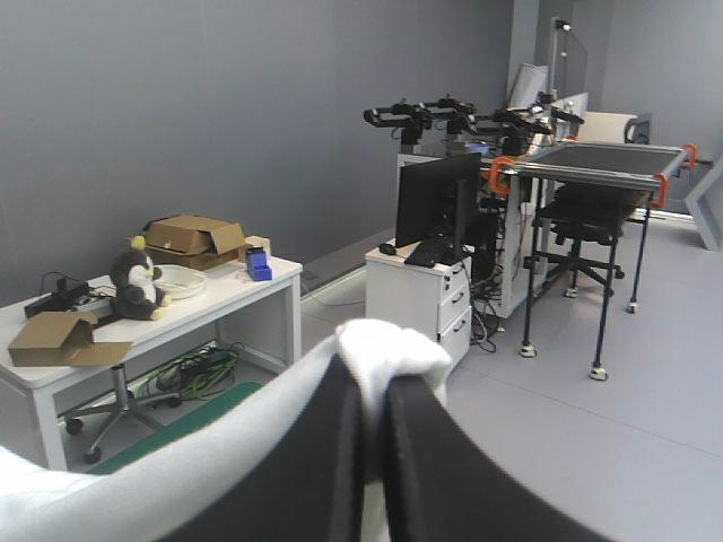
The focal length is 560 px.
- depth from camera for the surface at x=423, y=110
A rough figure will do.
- About 3.1 metres
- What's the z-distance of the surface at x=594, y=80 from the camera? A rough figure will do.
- About 5.0 metres
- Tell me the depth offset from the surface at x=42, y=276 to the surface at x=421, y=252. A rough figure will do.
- About 0.5 metres
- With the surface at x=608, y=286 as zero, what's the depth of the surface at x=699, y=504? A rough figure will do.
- About -1.0 metres
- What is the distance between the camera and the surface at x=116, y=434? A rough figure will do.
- About 2.3 metres
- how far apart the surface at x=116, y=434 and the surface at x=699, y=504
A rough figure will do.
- About 2.3 metres
